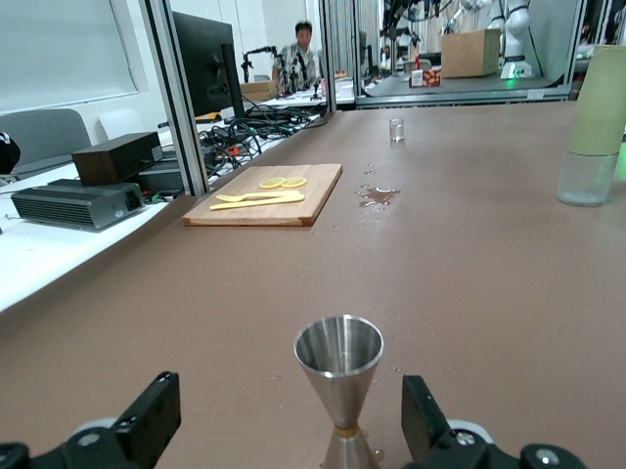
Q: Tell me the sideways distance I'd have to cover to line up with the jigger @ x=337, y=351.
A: right by 2.3cm
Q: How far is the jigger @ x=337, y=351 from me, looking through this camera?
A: approx. 21.9cm
